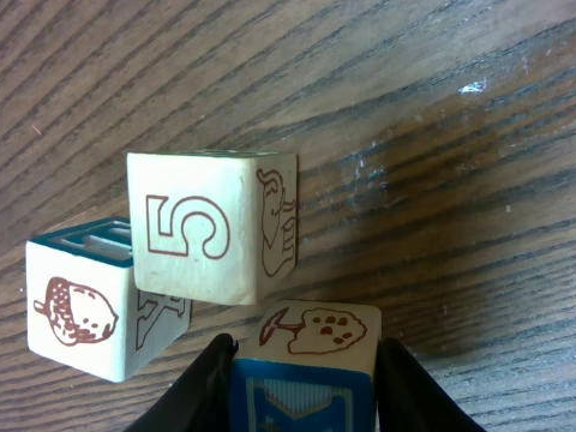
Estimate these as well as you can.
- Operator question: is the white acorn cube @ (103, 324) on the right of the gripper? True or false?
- False
